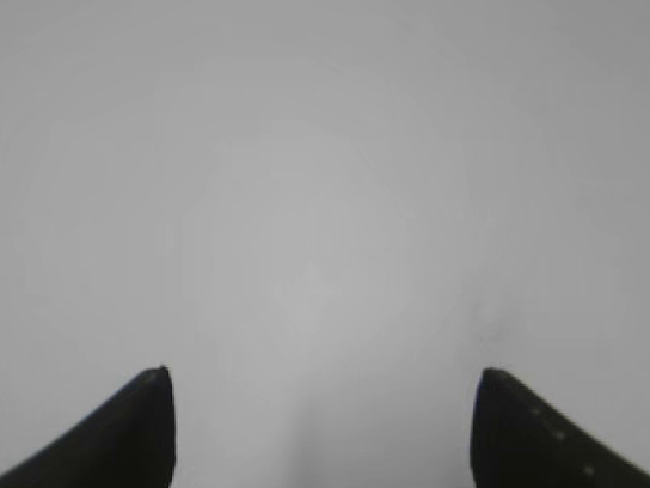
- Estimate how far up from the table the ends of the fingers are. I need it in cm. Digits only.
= 17.0
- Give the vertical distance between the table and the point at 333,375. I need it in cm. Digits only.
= 0.0
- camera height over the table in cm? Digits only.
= 29.4
